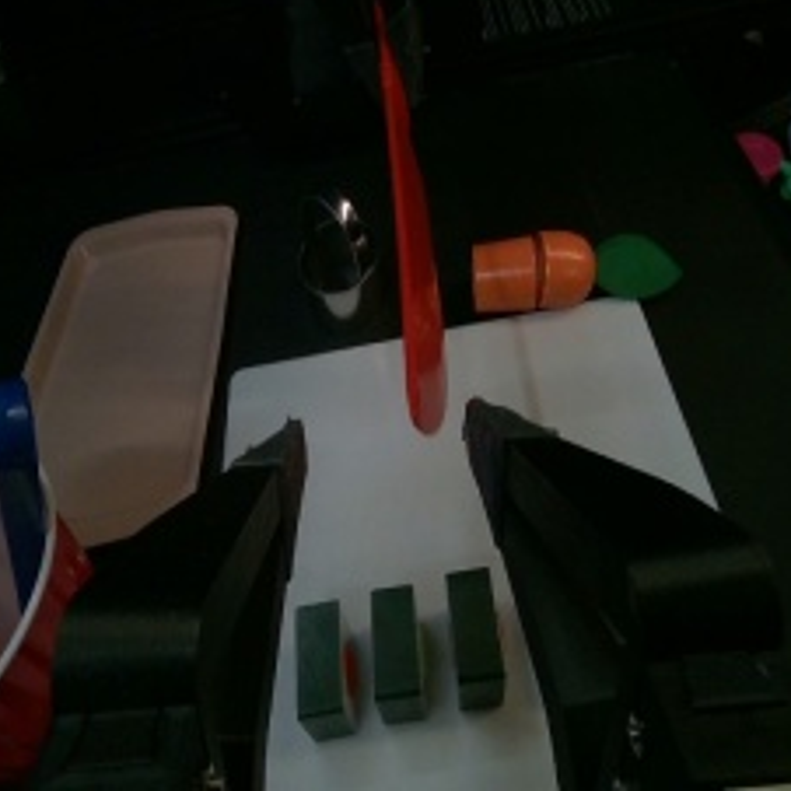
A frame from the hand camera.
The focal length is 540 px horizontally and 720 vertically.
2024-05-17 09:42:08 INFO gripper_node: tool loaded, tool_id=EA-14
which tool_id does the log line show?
The log shows tool_id EA-14.
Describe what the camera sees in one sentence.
A dim view past two dark gripper fingers shows a white board with three dark green blocks on it, with a red blade-like object, a pale tray, a shiny metal item and an orange toy with a green leaf shape around it.
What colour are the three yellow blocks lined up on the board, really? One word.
Green
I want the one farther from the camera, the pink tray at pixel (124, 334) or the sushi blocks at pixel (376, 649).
pink tray
